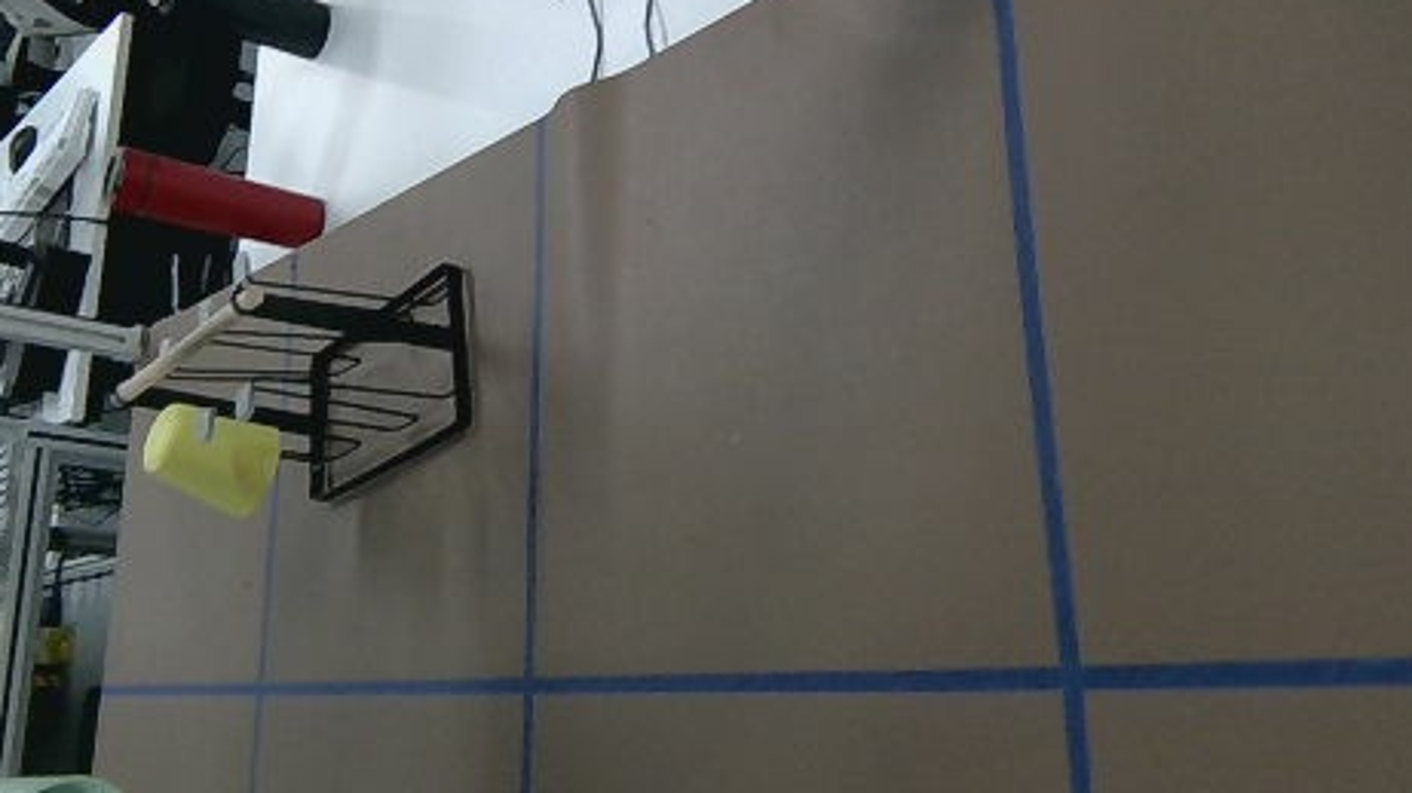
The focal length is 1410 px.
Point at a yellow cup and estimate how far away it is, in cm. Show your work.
Pixel: (222, 460)
Edge pixels: (148, 437), (270, 477)
Span in the image = sqrt((270 - 148)^2 + (477 - 437)^2) = 128 px
Real span ≈ 9.7 cm
Distance from the camera = focal length * real span / span in the image = 1410 * 9.7 / 128 = 106.9 cm
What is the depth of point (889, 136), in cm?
76.1
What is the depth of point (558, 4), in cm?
115.7
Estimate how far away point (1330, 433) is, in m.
0.536
